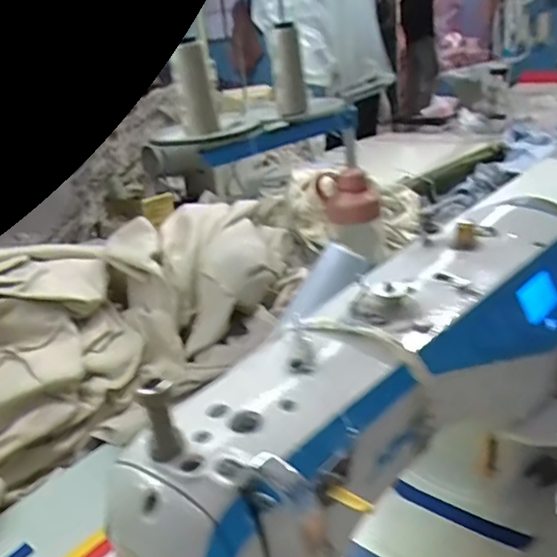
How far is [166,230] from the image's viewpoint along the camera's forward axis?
0.851 m

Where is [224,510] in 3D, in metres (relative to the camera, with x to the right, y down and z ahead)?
(-0.023, 0.098, 0.240)

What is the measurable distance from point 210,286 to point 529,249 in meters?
0.421

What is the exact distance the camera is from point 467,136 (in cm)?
205.1

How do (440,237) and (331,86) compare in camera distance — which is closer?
(440,237)

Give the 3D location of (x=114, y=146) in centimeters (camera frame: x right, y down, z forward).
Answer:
(-65.3, -52.5, 226.3)

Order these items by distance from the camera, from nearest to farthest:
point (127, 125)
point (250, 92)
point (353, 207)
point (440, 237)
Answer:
1. point (440, 237)
2. point (353, 207)
3. point (250, 92)
4. point (127, 125)

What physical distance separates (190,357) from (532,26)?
6.201 ft

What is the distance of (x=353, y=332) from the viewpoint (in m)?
0.343

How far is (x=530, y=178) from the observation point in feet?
3.420

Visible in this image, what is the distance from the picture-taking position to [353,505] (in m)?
0.255

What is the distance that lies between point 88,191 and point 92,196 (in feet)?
0.179

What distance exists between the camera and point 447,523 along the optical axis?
479 mm

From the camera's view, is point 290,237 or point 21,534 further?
point 290,237

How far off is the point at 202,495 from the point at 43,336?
1.780ft

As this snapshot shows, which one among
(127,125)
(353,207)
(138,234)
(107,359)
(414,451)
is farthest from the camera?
(127,125)

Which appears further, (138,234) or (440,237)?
(138,234)

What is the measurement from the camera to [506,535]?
18.35 inches

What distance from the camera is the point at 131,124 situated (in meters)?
2.330

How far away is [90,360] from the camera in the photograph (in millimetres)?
728

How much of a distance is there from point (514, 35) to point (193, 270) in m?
1.848

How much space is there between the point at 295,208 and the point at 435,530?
2.406 feet

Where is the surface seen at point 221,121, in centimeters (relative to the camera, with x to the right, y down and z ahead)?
(-6.4, -17.6, 63.6)
